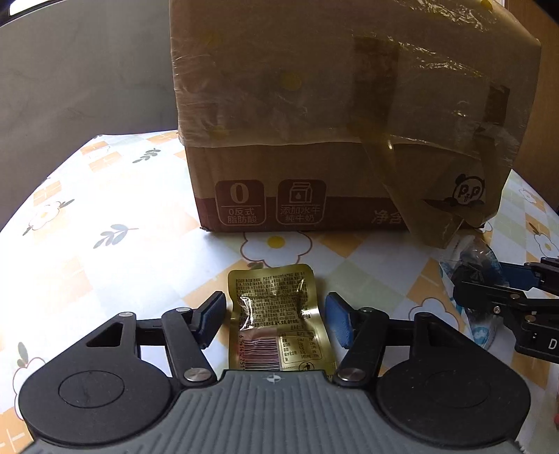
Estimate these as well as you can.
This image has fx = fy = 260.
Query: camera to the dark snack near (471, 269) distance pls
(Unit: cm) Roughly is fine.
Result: 15 centimetres
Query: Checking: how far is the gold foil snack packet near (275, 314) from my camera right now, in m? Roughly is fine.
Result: 0.14 metres
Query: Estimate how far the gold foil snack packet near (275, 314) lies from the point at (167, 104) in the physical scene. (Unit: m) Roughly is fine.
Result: 1.15 metres
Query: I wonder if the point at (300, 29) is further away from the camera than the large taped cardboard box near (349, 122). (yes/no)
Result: no
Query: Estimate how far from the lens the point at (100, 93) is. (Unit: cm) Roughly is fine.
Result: 71 centimetres
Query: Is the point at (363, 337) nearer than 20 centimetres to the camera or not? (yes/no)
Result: yes
